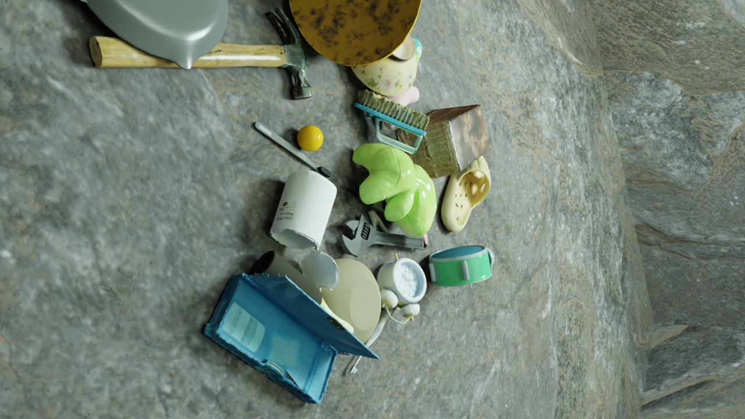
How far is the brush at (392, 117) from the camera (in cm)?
95.9
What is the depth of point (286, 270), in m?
0.75
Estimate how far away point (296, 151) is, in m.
0.81
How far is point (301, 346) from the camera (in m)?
0.68
